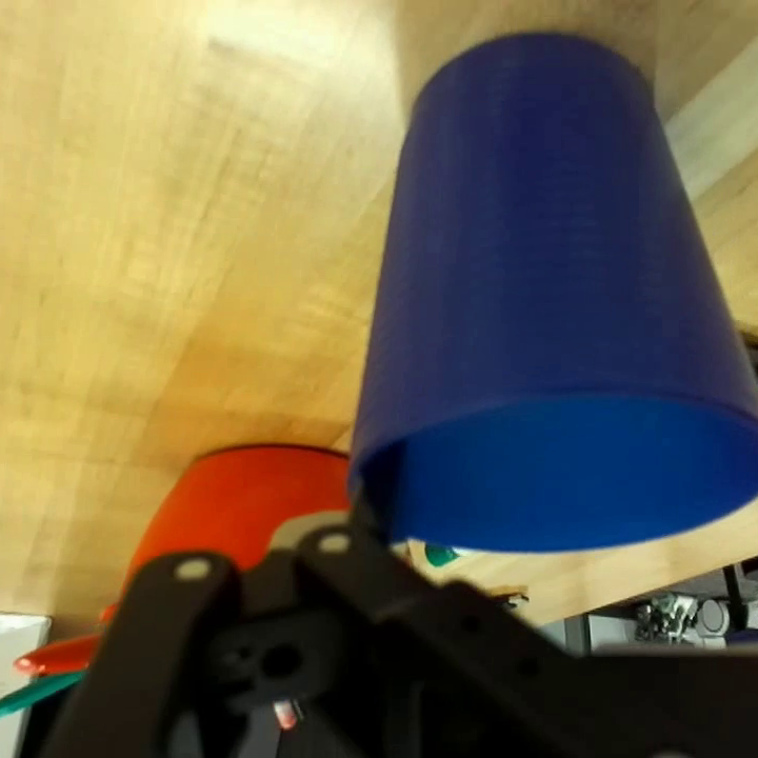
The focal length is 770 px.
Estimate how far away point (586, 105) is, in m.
0.15
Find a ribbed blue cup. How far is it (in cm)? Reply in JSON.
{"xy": [516, 385], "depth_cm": 11.3}
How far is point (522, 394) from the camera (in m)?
0.11
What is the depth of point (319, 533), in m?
0.11
